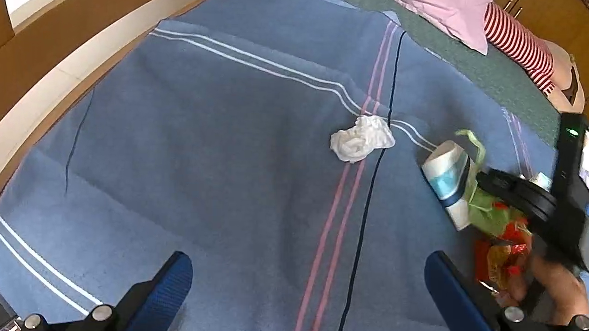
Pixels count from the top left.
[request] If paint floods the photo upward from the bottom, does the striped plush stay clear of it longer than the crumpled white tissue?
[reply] Yes.
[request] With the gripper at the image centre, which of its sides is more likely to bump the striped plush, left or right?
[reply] Right.
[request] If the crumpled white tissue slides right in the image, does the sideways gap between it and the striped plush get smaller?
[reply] Yes.
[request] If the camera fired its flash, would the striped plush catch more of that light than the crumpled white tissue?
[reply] No.
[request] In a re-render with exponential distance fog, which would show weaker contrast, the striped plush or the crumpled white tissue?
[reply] The striped plush.
